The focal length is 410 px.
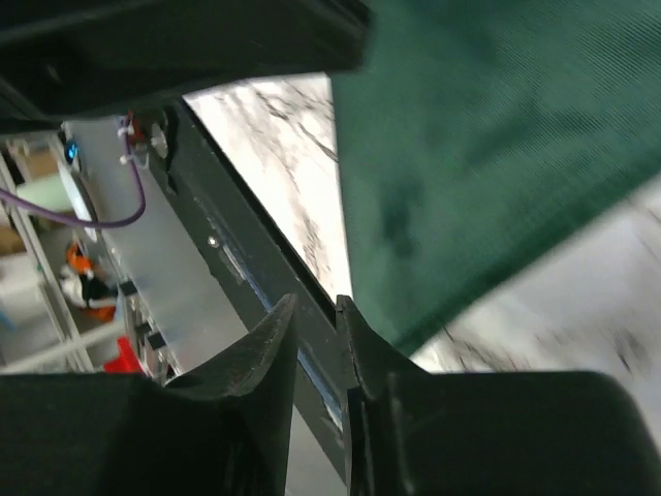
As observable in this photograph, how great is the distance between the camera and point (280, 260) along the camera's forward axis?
27.9 centimetres

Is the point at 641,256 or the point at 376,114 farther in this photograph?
the point at 376,114

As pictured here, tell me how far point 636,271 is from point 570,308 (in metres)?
0.025

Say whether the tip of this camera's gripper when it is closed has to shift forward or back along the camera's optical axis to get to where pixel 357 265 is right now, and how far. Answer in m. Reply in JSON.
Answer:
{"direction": "forward", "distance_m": 0.064}

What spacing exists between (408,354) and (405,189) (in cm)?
8.7

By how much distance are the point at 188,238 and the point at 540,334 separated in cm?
34.6

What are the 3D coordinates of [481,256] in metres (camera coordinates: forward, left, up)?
(0.152, -0.056, -0.002)

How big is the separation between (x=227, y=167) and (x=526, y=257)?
0.224 m

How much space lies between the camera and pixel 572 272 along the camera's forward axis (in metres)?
0.129

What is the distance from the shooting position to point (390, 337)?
21.3cm

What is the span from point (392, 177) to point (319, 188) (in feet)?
0.182

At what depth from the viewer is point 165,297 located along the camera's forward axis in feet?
1.896

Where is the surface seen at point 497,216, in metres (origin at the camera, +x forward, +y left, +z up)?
(0.141, -0.057, 0.012)

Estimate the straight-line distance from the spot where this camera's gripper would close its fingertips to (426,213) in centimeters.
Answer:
5.8

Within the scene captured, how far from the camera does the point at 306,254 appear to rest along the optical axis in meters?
0.250

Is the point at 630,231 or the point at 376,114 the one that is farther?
the point at 376,114

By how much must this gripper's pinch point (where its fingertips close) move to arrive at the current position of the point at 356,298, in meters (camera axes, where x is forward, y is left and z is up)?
(0.075, -0.019, -0.007)

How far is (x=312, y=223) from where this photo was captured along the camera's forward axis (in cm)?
23.3

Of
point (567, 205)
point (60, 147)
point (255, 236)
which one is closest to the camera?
point (567, 205)

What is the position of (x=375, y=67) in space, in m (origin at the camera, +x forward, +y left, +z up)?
(0.158, -0.016, 0.072)

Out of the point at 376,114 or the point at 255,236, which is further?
the point at 255,236

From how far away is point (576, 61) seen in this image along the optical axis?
10.7cm

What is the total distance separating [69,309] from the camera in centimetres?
186.6

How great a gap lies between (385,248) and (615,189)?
98 mm

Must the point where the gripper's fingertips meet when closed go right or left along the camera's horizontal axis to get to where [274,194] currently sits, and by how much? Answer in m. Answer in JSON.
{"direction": "left", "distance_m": 0.031}

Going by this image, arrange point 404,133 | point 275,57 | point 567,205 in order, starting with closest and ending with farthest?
point 275,57, point 567,205, point 404,133

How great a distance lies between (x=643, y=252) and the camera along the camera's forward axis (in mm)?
112
